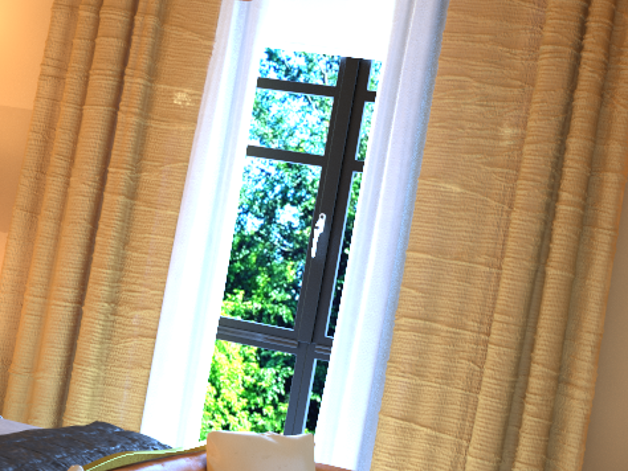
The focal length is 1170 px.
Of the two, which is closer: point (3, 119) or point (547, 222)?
point (547, 222)

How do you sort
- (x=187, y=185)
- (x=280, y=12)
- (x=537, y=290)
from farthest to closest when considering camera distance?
(x=280, y=12)
(x=187, y=185)
(x=537, y=290)

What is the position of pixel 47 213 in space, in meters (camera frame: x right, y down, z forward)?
(-1.09, -0.09, 4.78)

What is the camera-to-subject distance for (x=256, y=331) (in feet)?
16.4

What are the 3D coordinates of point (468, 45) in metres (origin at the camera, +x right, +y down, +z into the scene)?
(0.58, -0.72, 4.42)

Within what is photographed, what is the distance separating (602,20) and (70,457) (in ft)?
7.91

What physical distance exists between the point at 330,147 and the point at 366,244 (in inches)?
22.9

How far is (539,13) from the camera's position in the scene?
436 cm

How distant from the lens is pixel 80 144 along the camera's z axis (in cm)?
477

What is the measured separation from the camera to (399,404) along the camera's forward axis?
4.41 m

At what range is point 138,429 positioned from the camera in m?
4.70

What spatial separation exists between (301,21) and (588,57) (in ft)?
4.37

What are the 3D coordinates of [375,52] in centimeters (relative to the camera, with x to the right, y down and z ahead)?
(26, -77, 491)

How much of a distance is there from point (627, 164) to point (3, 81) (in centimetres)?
269

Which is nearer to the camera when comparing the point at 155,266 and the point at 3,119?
the point at 155,266

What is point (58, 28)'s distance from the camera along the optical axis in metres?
4.87

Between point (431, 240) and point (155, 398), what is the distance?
1.26 meters

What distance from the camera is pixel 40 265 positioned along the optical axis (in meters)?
4.78

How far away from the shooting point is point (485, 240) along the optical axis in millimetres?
4364

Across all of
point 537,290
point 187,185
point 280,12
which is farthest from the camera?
point 280,12

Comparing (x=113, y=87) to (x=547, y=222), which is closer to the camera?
(x=547, y=222)

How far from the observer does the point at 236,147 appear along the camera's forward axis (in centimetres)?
471

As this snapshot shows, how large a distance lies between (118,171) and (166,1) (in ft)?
2.39
